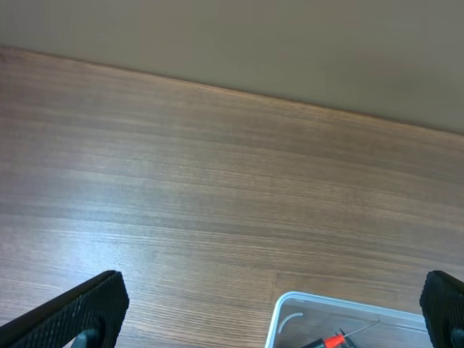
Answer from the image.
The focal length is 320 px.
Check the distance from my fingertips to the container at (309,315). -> 350 millimeters
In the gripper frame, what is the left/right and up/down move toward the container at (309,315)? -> 43 millimeters to the right; 272 millimeters down
